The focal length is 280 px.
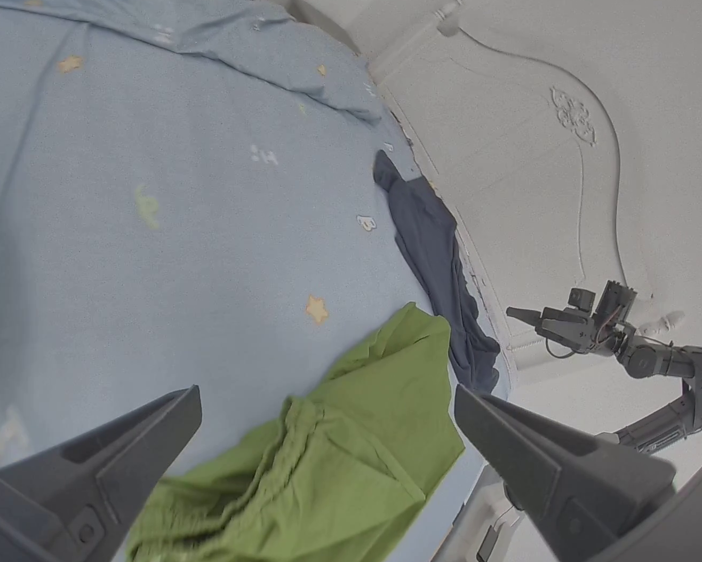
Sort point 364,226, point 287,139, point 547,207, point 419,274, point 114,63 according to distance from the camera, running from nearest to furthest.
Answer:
point 114,63
point 287,139
point 364,226
point 419,274
point 547,207

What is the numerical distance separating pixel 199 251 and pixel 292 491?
9.19 inches

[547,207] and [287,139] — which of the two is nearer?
[287,139]

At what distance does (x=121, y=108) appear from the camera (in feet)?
0.730

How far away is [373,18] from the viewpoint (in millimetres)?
1128

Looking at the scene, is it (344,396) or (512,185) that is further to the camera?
(512,185)

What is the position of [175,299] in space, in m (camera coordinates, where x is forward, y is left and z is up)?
(0.222, 0.158, -0.019)

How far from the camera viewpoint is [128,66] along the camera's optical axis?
0.238 metres

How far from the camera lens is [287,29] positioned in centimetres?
49.4

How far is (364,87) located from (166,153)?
659mm

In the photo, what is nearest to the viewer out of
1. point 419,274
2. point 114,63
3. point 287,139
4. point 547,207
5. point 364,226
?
point 114,63

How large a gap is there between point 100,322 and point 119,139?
200mm

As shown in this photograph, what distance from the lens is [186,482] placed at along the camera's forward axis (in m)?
0.153

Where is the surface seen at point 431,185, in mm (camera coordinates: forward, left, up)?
(963, -299, 342)

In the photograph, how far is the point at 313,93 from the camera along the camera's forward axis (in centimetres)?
56.1

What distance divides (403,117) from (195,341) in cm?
114.4

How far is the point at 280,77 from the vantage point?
1.564 ft

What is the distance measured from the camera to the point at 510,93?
29.92 inches

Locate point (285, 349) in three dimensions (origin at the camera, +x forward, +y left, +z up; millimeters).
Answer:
(293, 70, -75)

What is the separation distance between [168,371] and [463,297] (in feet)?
2.269

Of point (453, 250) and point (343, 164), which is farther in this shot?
point (453, 250)

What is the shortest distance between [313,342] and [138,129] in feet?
1.071

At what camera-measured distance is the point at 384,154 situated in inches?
28.69
